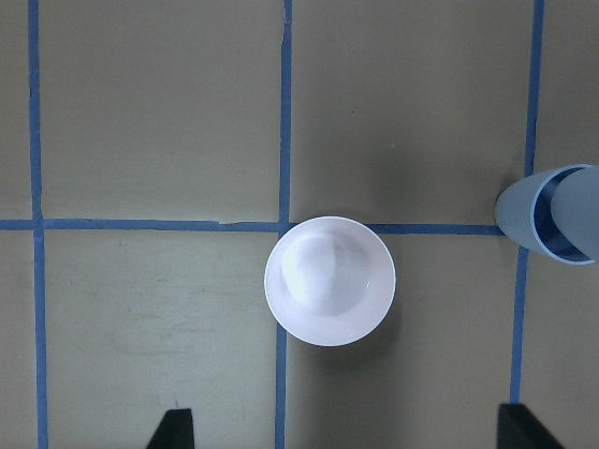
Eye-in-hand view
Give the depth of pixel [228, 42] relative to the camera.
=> 48.1 cm.
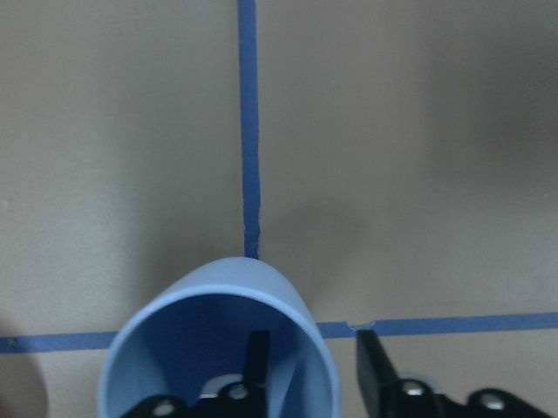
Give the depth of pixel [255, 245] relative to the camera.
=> 23.3 cm.
